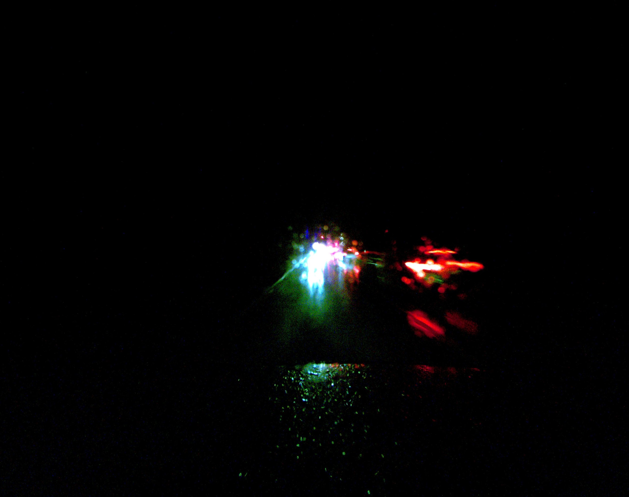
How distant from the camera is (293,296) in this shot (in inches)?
309

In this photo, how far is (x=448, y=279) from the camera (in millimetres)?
5878

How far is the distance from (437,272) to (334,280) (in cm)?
535

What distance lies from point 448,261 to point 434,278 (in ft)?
2.20

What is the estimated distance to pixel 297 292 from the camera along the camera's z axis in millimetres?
8396

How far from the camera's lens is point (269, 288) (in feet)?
29.6

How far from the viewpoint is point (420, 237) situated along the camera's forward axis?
54115 mm

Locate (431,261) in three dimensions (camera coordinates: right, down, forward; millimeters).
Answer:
(3157, 278, 6042)

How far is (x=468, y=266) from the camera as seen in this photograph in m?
5.79

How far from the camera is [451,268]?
5.89 m

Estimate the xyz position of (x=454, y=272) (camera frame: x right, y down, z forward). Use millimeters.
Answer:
(3548, 557, 5665)

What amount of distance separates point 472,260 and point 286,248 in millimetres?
33620

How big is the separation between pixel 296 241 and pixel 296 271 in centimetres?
4008

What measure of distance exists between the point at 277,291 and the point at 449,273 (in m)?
6.00

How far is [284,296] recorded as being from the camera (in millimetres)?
7579

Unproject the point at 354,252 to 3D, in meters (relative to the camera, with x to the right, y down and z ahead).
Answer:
(3.97, 0.18, 22.64)

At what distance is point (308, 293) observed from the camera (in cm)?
794
